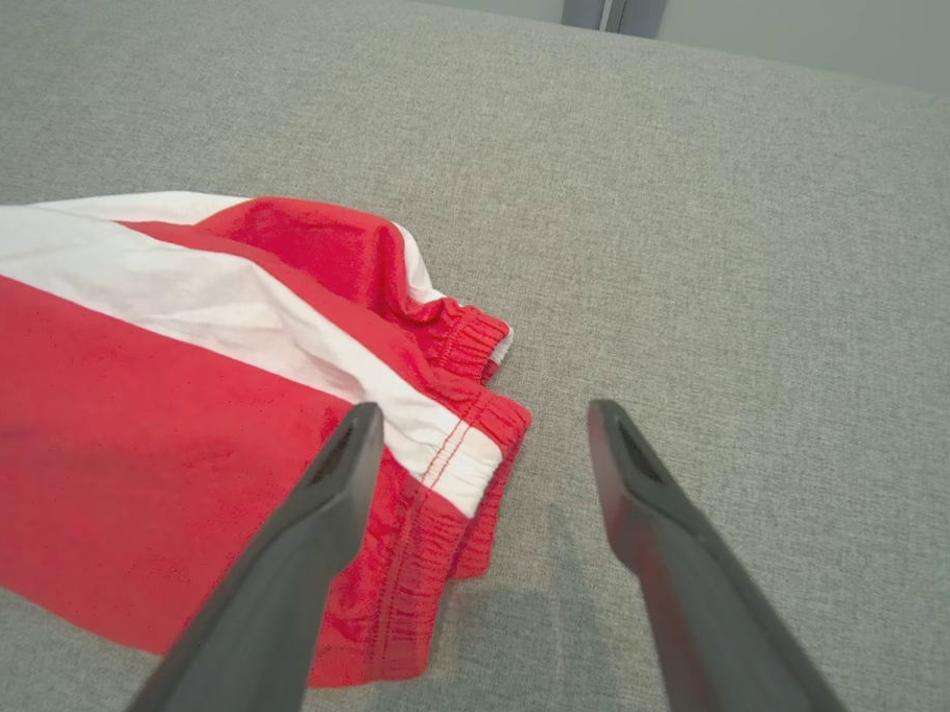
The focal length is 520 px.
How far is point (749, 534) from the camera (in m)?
0.197
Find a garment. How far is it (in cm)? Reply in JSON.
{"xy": [92, 361], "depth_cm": 18.0}
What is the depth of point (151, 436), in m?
0.162
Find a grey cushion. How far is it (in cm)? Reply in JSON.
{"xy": [792, 257], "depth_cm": 24.2}
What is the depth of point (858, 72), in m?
0.551
